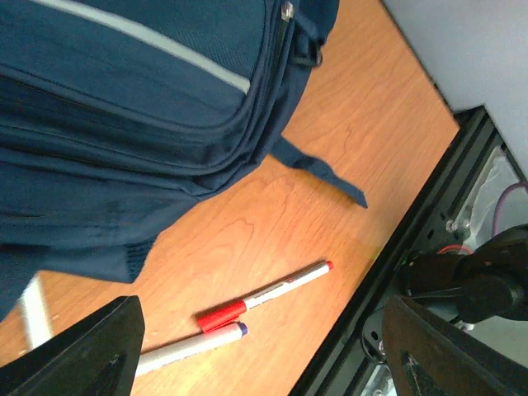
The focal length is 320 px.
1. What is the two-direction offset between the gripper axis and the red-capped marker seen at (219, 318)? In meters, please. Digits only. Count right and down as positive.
-0.035, 0.124
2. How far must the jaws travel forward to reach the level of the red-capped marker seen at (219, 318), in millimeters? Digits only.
123
